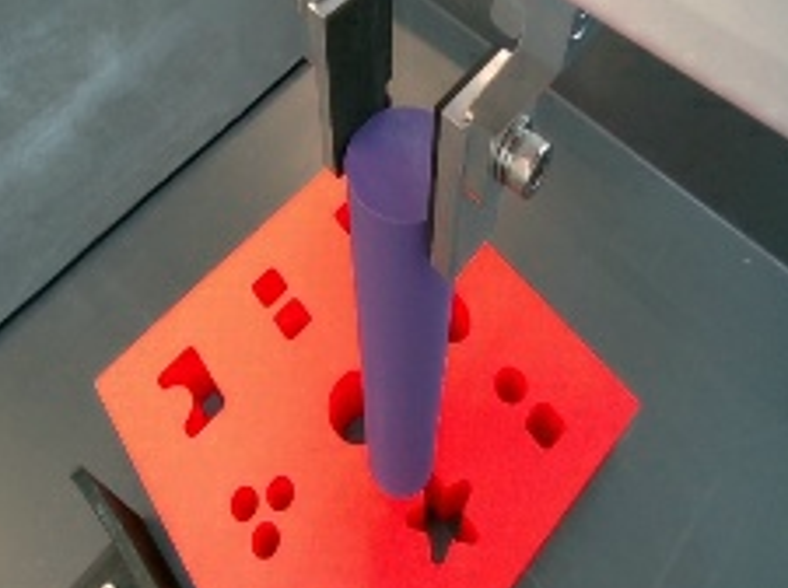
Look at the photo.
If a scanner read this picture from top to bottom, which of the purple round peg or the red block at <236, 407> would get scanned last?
the red block
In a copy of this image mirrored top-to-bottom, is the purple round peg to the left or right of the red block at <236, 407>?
right
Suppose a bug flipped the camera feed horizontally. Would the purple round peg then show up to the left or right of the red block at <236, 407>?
left
